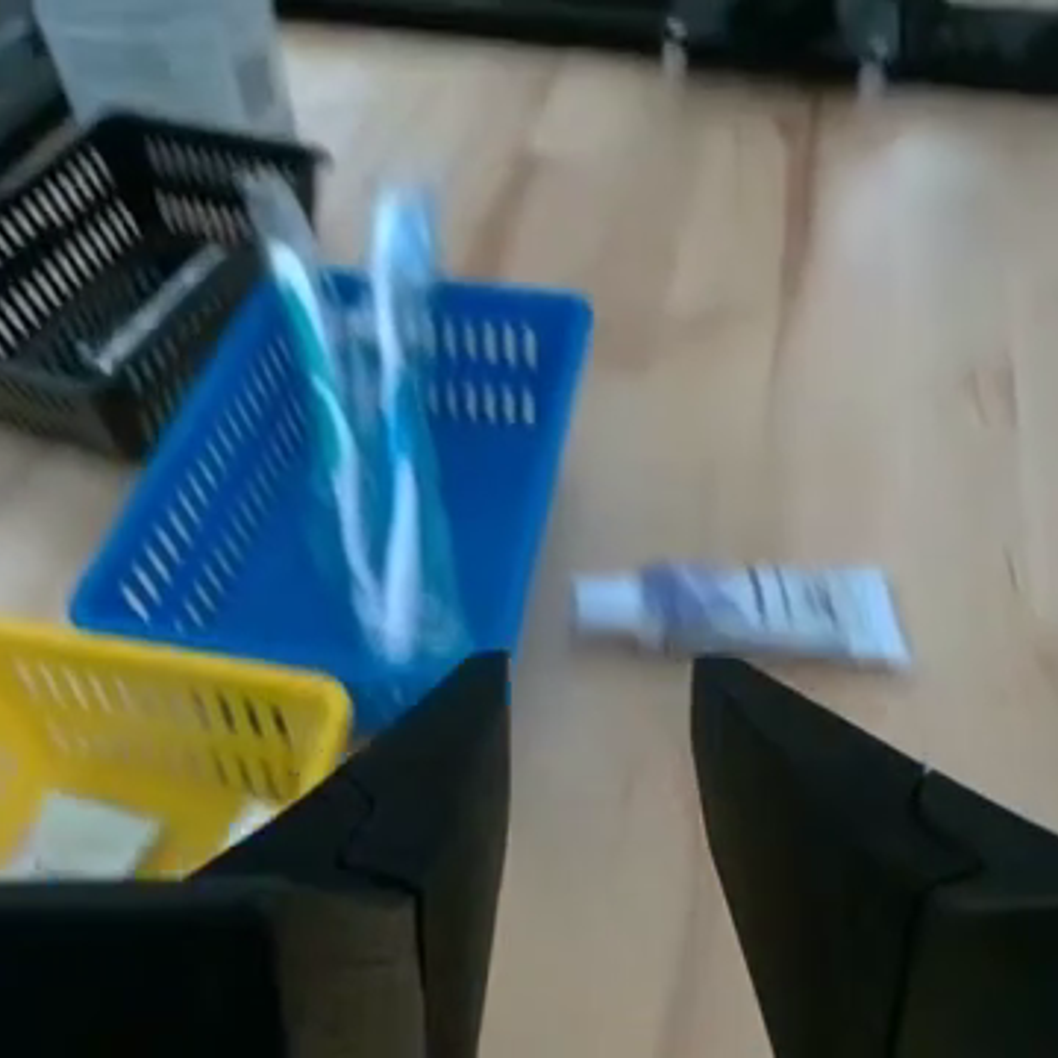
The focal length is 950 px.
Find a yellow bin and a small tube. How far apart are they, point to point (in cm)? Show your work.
Yellow bin: at (19, 715), depth ≈ 24.8 cm
Small tube: at (783, 612), depth ≈ 28.4 cm
Offset across the image ≈ 21.1 cm
Depth offset = 28.4 − 24.8 = 3.6 cm
Distance = √(offset across the image² + depth offset²) = √(21.1² + 3.6²) = 21.4 cm
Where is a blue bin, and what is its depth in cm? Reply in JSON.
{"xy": [207, 583], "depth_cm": 29.1}
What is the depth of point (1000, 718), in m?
0.278
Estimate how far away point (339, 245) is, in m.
0.434
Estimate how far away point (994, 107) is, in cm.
50.4
